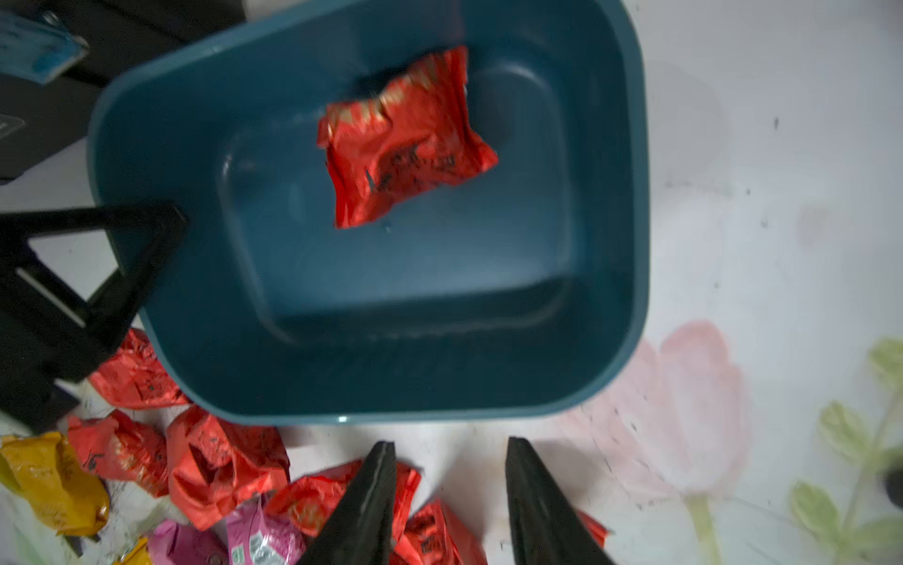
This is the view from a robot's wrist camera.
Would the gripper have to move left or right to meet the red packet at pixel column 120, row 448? left
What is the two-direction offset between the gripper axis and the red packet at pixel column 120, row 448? 270 mm left and 146 mm down
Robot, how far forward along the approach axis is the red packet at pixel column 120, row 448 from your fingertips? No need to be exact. 109 mm
